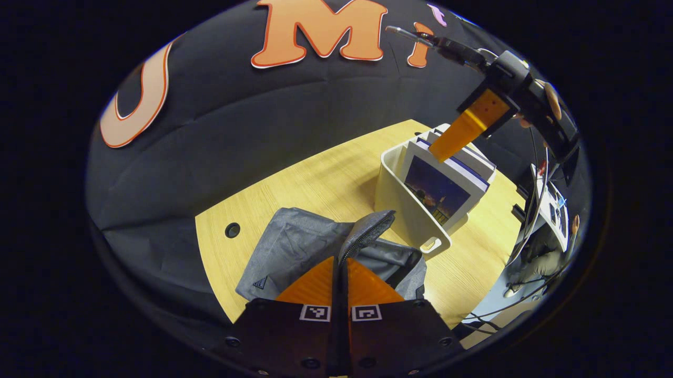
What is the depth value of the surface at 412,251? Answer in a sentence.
I'd say 308 millimetres.

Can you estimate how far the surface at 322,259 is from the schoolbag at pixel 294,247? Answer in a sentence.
It's about 71 millimetres.

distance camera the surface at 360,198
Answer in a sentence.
It's 493 millimetres away.

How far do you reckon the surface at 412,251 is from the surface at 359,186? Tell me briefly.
Close to 286 millimetres.

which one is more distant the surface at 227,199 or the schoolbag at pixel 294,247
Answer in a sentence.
The farther one is the surface at 227,199.

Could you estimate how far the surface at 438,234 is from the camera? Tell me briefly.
Looks like 270 millimetres.

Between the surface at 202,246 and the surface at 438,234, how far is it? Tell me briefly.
roughly 640 millimetres

